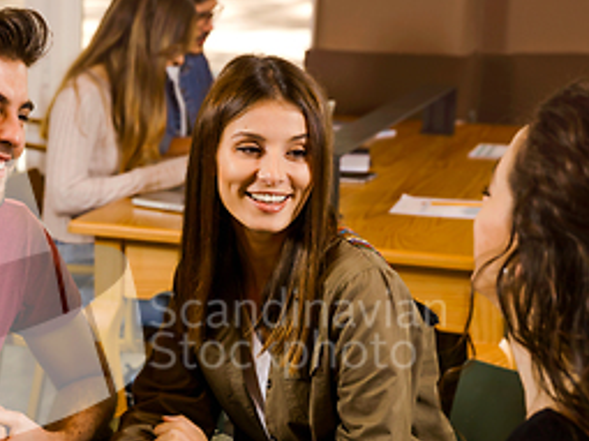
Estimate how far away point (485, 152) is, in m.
3.960
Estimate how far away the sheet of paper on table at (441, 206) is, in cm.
304.3
